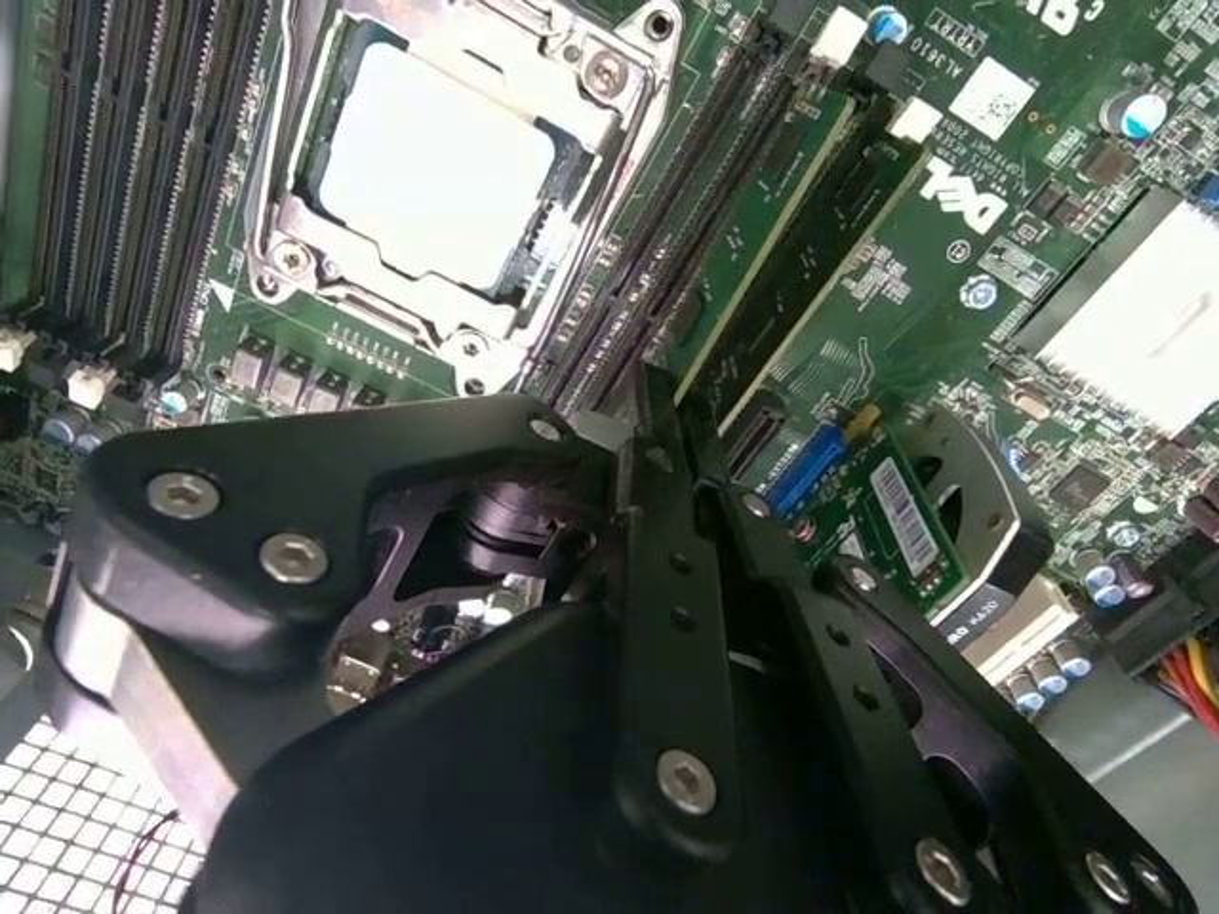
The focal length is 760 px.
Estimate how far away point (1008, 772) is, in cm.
9.1
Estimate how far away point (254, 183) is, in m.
0.17
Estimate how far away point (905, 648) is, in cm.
10.6
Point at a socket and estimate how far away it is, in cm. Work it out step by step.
Pixel: (448, 160)
Edge pixels: (268, 120), (616, 211)
Size in pixels = sqrt((616 - 268)**2 + (211 - 120)**2) = 360 px
Real size ~ 7.8 cm
Depth = focal length * real size / size in pixels = 760 * 7.8 / 360 = 16.5 cm
